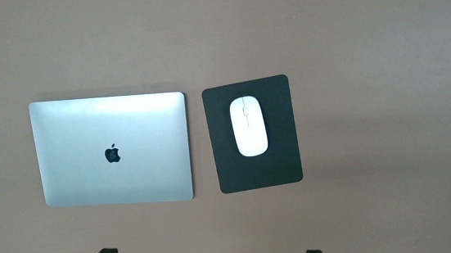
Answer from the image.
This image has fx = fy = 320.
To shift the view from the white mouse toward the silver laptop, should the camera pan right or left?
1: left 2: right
1
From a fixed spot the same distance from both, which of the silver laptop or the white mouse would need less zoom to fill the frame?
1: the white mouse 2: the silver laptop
2
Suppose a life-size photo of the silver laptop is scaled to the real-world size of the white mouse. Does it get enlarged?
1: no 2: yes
1
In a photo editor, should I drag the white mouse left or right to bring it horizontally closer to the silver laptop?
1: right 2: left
2
